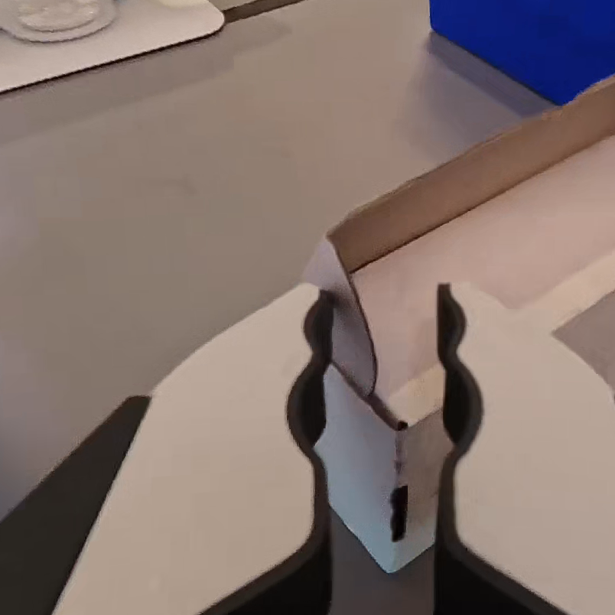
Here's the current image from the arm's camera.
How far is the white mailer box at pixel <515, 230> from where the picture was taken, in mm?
In this image, the depth of the white mailer box at pixel <515, 230> is roughly 173 millimetres.

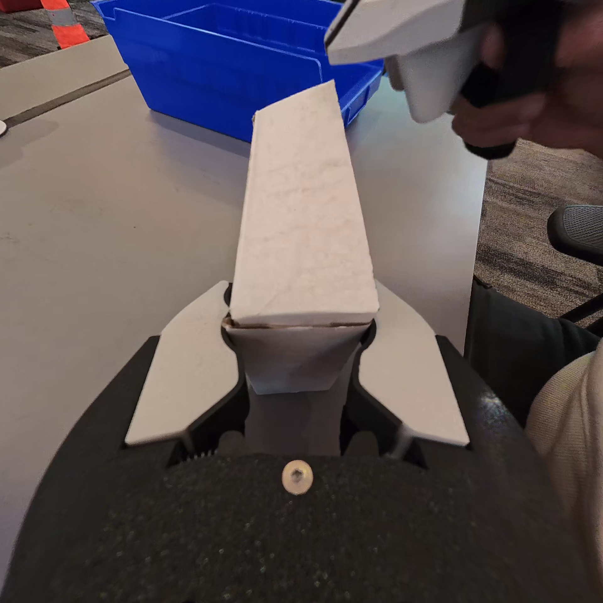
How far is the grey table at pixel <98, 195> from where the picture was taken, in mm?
In this image, the depth of the grey table at pixel <98, 195> is roughly 268 millimetres.

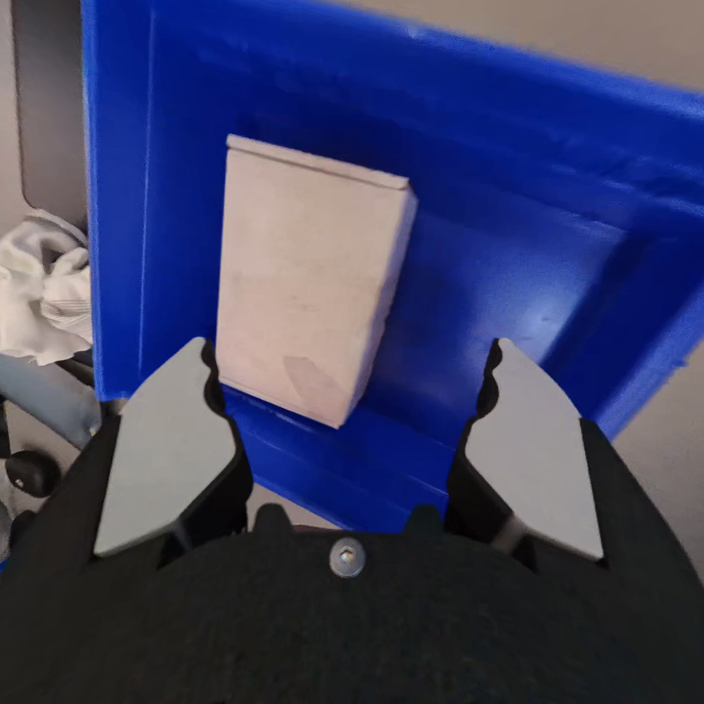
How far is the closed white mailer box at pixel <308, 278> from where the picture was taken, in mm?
In this image, the depth of the closed white mailer box at pixel <308, 278> is roughly 176 millimetres.

